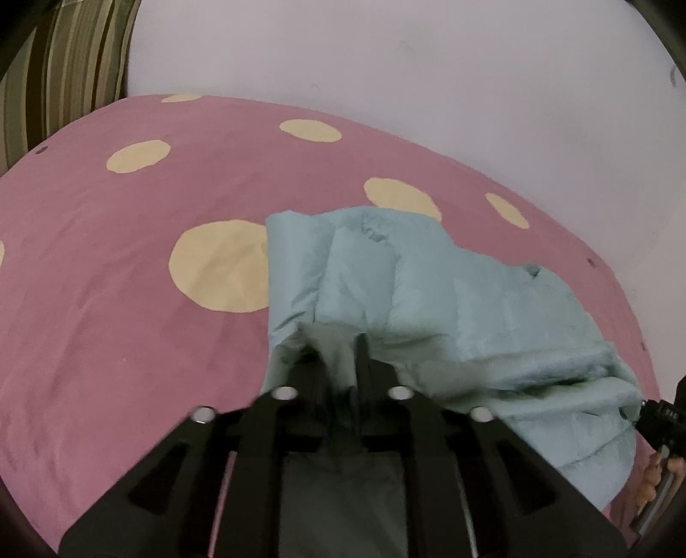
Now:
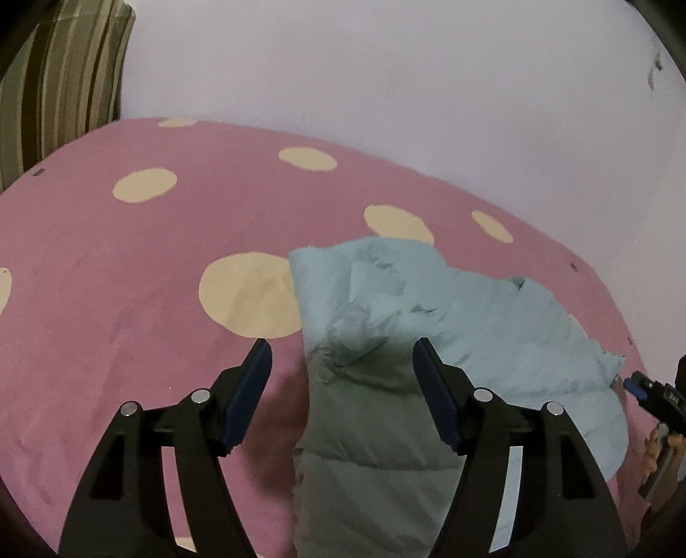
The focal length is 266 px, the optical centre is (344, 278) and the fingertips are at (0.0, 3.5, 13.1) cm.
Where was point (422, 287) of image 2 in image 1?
[421, 265]
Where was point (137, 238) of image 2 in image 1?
[121, 206]
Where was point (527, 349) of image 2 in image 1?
[540, 342]
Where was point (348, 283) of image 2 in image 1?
[328, 250]
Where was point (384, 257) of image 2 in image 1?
[378, 228]
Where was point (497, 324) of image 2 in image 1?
[508, 312]
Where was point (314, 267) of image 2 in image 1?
[291, 231]
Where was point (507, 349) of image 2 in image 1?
[518, 343]
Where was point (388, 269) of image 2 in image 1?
[383, 242]
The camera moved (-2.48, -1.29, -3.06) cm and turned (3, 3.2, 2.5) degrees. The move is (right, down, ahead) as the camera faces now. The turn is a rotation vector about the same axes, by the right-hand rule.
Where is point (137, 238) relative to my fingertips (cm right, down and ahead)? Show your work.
Match in image 1: (121, 206)
Lens distortion: too large to triangulate
Depth ≈ 21.2 cm
Right of the camera ≈ -21.6 cm
Down from the camera ≈ -4.2 cm
From the fingertips = (right, down, depth) - fingertips = (-21.6, -4.2, 21.2) - (0.0, 3.5, 13.1) = (-21.6, -7.7, 8.1) cm
Between the fingers? no
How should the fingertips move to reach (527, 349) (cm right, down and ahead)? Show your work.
Match in image 1: (540, 342)
Lens distortion: too large to triangulate
Depth ≈ 24.1 cm
Right of the camera ≈ 20.8 cm
Down from the camera ≈ 8.0 cm
From the fingertips = (right, down, depth) - fingertips = (20.8, 8.0, 24.1) - (0.0, 3.5, 13.1) = (20.8, 4.5, 11.0) cm
Between the fingers? no
